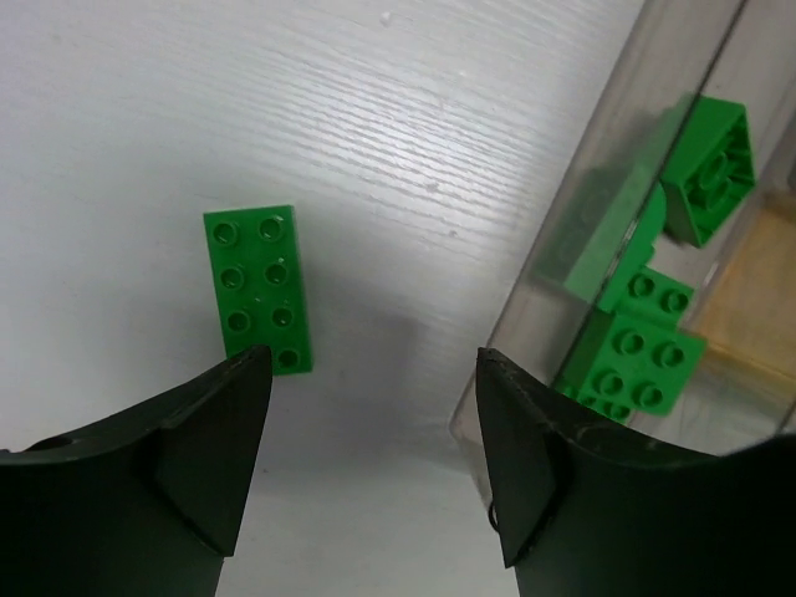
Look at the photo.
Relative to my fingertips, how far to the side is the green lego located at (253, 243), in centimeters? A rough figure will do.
4 centimeters left

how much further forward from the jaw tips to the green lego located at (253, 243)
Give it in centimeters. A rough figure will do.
5 centimeters

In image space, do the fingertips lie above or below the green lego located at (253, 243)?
below

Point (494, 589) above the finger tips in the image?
no

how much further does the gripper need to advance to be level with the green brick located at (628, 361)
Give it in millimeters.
13 millimeters

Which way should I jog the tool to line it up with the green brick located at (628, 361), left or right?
right

